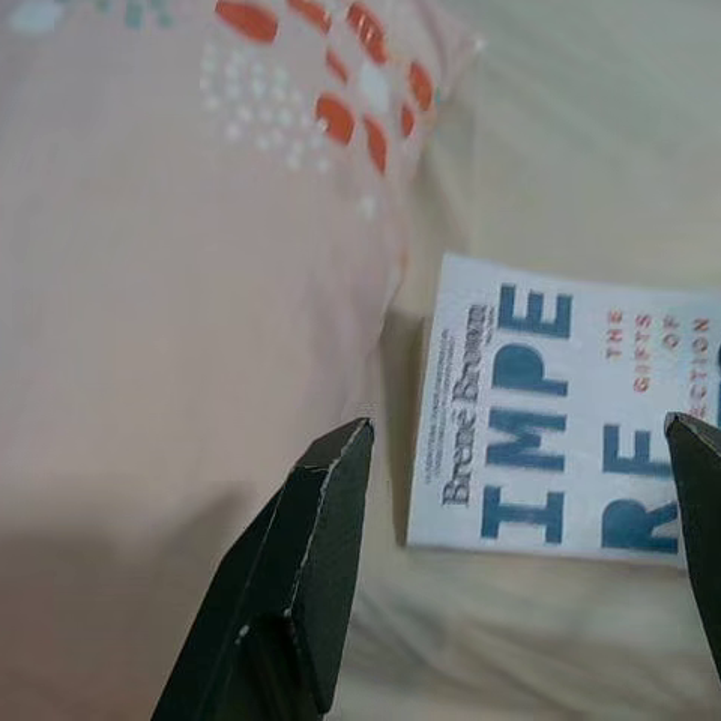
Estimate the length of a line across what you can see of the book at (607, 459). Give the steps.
Actual span ≈ 13.6 cm
Endpoints: (597, 557), (625, 286)
Span in pixels = √((625 - 597)² + (557 - 286)²) = 272 px
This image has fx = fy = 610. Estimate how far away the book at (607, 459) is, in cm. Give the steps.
Distance = focal length · actual span / span in pixels = 610 · 13.6 / 272 = 30.5 cm
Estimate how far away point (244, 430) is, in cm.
19.8
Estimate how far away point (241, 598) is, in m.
0.069
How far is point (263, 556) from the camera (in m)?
0.075
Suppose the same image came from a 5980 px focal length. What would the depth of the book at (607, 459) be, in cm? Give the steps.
Distance = focal length · actual span / span in pixels = 5980 · 13.6 / 272 = 299.0 cm
